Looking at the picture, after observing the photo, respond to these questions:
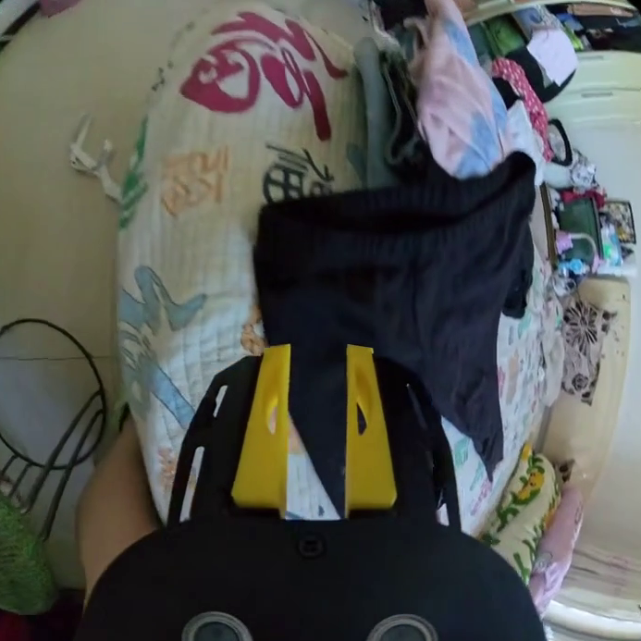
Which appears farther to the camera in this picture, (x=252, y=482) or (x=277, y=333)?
(x=277, y=333)

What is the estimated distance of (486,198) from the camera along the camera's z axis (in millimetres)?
212

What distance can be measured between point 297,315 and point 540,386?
147.5 cm

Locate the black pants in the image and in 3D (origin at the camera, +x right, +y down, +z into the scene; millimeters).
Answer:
(388, 259), at (60, -53, 219)

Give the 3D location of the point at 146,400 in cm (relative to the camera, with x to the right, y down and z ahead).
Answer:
(-15.4, 6.8, 19.1)

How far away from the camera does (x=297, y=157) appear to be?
22.6 centimetres

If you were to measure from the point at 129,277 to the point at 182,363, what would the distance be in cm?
10.9

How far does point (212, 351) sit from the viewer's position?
0.643ft

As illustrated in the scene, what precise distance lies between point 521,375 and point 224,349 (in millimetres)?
995

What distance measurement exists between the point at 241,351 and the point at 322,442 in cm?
13.4

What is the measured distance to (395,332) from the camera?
25.8cm

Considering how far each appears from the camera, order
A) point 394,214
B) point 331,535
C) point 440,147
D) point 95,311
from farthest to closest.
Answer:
point 95,311, point 394,214, point 440,147, point 331,535

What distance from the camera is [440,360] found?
1.135 feet

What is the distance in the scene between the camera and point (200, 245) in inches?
7.42

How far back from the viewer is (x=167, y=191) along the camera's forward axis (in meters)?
0.187

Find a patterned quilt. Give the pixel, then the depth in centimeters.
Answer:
(185, 222), 18.8 centimeters

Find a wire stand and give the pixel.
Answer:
(46, 407)

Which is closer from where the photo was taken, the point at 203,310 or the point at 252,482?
the point at 252,482

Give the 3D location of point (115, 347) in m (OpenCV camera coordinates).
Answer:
(-0.491, 0.055, 0.502)

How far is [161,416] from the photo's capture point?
18.8 cm
